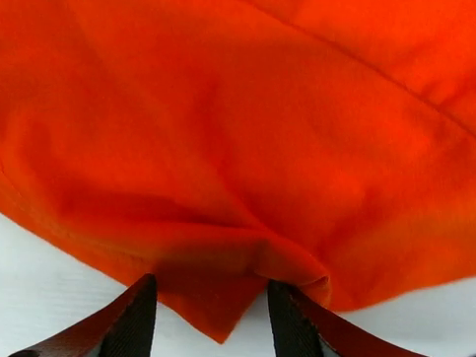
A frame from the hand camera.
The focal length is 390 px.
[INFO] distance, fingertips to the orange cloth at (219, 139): 5.2 centimetres
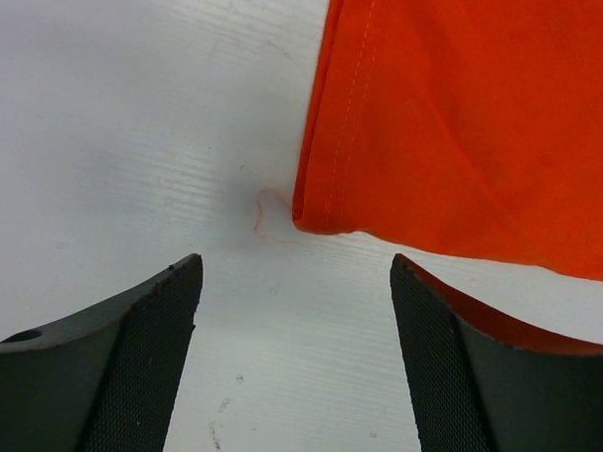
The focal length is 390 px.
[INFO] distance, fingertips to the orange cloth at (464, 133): 10.3 centimetres
